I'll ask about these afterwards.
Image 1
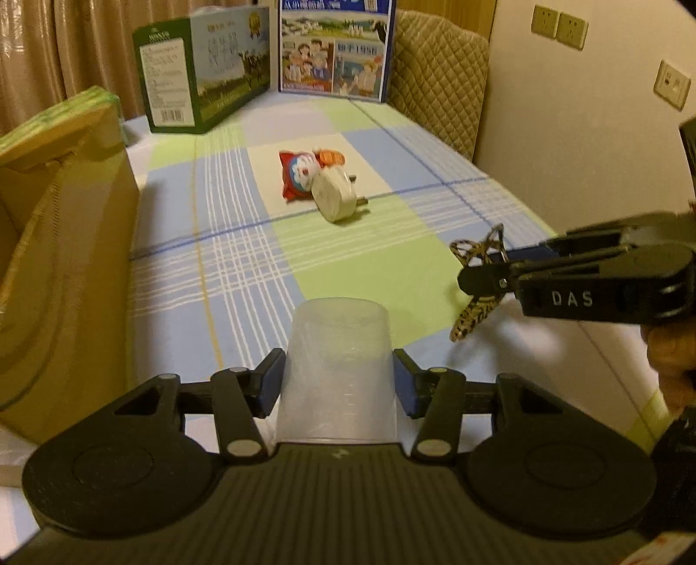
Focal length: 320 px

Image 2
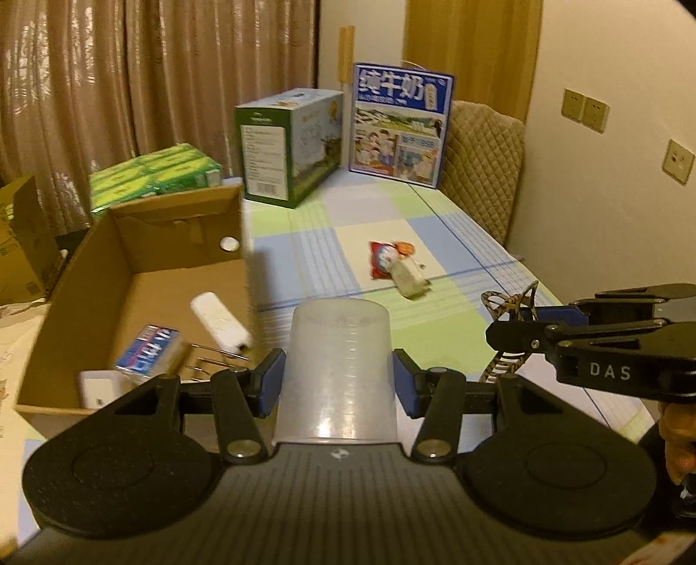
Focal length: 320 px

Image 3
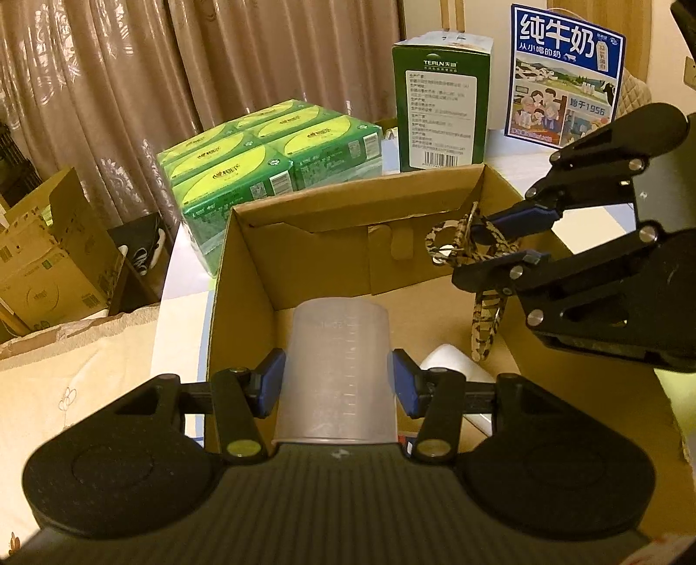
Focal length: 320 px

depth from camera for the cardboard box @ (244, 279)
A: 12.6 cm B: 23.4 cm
B
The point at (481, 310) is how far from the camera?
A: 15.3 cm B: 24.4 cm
A
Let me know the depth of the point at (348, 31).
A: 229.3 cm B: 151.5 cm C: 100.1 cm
C
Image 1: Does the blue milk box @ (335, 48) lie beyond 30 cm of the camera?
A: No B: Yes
B
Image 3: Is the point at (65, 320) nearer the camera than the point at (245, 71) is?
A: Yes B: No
A
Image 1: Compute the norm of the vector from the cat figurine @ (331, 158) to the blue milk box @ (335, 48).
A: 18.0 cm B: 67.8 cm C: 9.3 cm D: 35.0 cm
D
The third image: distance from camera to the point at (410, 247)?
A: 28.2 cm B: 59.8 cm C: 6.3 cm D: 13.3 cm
A
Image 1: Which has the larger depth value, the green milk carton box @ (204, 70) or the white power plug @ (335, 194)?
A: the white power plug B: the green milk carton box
B
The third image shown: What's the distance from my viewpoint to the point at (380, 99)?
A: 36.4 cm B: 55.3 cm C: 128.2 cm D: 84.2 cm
C
